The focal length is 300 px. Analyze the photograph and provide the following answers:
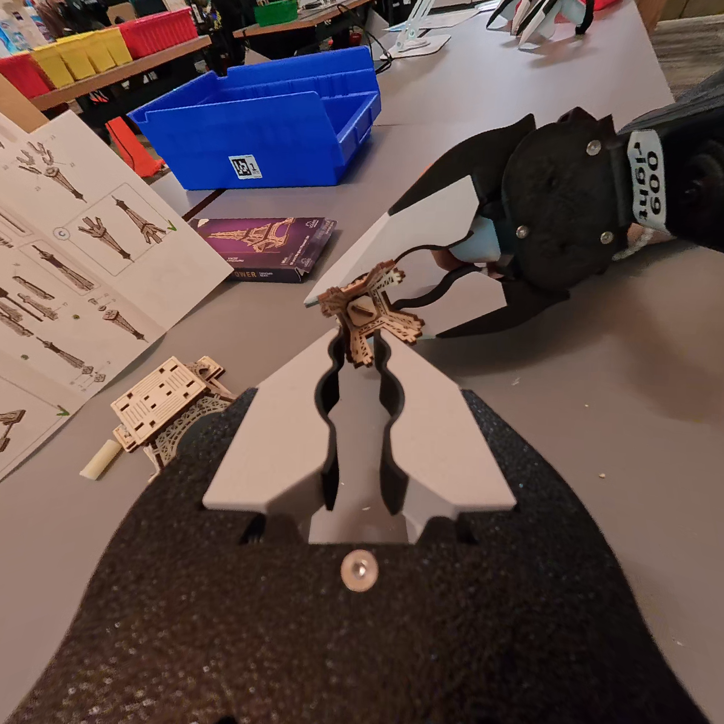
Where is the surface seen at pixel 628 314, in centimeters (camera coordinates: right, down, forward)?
(19.1, -3.4, 21.8)

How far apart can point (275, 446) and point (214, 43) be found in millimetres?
4605

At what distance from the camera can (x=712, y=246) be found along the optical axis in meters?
0.097

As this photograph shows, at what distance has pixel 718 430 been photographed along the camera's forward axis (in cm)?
16.5

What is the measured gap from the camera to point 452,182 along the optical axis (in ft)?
0.462

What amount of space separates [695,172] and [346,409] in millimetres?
186

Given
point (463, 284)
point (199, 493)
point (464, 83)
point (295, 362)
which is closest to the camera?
point (199, 493)

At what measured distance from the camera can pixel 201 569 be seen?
0.051 meters

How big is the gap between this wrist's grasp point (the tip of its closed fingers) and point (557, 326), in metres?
0.159

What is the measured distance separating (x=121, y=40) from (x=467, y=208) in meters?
2.076

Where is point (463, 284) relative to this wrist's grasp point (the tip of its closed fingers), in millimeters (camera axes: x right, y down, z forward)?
(53, -26, 6)

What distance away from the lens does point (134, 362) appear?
0.874ft

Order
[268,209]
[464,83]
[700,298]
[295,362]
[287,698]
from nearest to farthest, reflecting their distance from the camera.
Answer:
[287,698] < [295,362] < [700,298] < [268,209] < [464,83]

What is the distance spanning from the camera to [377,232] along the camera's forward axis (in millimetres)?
149

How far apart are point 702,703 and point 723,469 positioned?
3.96 inches

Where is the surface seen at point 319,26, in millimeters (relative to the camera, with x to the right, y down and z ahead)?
(-350, -2739, 2483)

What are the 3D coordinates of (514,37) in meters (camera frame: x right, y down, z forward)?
(0.401, -0.855, 0.800)

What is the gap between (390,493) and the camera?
76 mm

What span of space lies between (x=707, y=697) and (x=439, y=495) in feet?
0.502

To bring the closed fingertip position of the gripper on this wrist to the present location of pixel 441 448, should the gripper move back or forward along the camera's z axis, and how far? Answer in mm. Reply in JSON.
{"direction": "back", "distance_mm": 76}

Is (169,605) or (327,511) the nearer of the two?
(169,605)

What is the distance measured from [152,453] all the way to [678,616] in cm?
26.5

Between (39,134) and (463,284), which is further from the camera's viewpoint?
(39,134)

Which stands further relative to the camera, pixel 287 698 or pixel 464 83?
pixel 464 83

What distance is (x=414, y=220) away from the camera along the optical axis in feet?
0.480

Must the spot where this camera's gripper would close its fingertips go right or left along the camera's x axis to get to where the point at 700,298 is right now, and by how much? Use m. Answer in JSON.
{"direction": "right", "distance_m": 0.242}

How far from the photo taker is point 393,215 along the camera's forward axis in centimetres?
14.5
